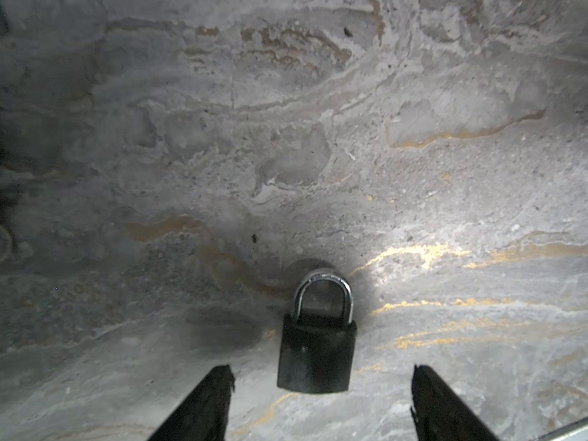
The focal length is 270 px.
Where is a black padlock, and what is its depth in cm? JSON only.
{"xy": [318, 338], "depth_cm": 11.3}
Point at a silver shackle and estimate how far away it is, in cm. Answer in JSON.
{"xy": [323, 274], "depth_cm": 11.9}
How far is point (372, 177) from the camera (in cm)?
11.5
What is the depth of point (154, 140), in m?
0.11
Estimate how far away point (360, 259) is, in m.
0.12
